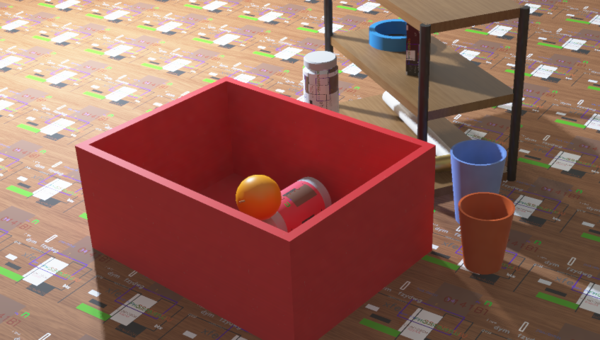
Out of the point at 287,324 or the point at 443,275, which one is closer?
the point at 287,324

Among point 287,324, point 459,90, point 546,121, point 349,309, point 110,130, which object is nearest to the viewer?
point 287,324

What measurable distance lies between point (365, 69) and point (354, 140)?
10.03 inches

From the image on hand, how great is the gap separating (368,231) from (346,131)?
0.673ft

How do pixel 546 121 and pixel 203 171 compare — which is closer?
pixel 203 171

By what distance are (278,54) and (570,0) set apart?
0.754 m

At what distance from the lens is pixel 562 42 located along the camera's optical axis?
204.2 cm

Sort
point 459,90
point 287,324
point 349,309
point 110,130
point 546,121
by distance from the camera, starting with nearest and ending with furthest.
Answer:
point 287,324 → point 349,309 → point 110,130 → point 459,90 → point 546,121

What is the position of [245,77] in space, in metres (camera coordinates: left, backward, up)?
(0.111, -1.937, 0.189)

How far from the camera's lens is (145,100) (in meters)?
1.857

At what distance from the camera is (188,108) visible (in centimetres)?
144.9

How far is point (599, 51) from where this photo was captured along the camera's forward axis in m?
1.989

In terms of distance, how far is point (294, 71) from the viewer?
6.409 ft

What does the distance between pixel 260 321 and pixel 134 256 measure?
24.2 cm

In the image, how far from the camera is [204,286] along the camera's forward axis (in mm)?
1238

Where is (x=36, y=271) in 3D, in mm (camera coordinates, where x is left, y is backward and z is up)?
(377, -1349, -145)

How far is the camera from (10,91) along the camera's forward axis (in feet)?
6.304

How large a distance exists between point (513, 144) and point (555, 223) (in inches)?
5.97

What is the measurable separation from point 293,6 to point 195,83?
493mm

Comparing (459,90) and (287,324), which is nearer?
(287,324)

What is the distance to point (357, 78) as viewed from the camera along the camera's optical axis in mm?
1909

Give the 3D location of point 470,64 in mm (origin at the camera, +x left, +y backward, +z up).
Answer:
(-282, -1563, 175)

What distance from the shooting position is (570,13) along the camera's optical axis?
2199 millimetres
